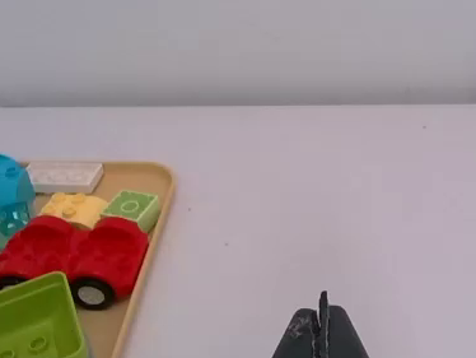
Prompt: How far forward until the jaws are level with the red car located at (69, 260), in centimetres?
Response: 19.2 cm

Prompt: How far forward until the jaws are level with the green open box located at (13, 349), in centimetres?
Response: 12.5 cm

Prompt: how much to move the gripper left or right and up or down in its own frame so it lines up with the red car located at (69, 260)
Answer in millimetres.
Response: Left by 160 mm, down by 132 mm

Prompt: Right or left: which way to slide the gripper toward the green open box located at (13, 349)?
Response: Left

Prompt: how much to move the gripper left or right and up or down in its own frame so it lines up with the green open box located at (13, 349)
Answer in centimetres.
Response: Left by 16.3 cm, down by 14.1 cm

